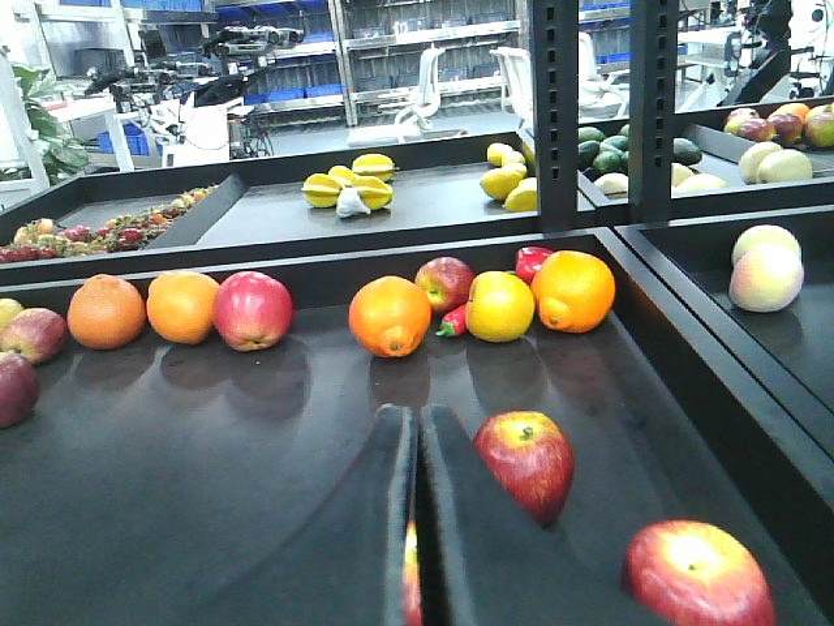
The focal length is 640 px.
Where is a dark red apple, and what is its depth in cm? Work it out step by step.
Location: (253, 303)
Opposite edges: (214, 311), (293, 311)
Apparent size = 293 - 214 = 79 px
Actual size ≈ 9.4 cm
Distance = focal length × actual size / apparent size = 640 × 9.4 / 79 = 76.2 cm
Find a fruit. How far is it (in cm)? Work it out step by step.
Location: (575, 287)
Opposite edges: (533, 291), (614, 291)
Apparent size = 614 - 533 = 81 px
Actual size ≈ 8.9 cm
Distance = focal length × actual size / apparent size = 640 × 8.9 / 81 = 70.3 cm
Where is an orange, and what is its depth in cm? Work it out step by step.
Location: (388, 313)
Opposite edges: (349, 316), (430, 316)
Apparent size = 430 - 349 = 81 px
Actual size ≈ 9.1 cm
Distance = focal length × actual size / apparent size = 640 × 9.1 / 81 = 71.9 cm
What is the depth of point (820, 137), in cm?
137.9
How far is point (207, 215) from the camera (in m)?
1.375
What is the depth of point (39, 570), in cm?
49.0
